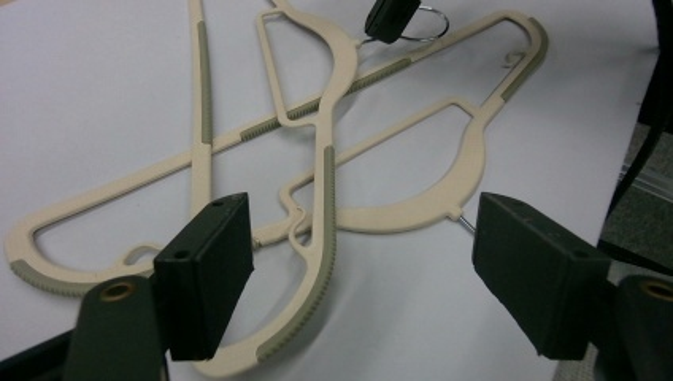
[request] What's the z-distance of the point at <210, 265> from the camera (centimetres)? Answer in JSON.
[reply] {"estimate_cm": 7.3}
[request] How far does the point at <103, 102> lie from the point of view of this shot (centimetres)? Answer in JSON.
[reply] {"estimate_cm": 24.7}
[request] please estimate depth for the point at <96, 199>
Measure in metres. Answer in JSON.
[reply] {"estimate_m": 0.199}
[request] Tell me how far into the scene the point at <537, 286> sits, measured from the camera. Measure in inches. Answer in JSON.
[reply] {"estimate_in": 3.0}
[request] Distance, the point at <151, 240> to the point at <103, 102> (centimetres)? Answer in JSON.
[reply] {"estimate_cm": 12.9}
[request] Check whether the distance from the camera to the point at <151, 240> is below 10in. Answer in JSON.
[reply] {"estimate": true}
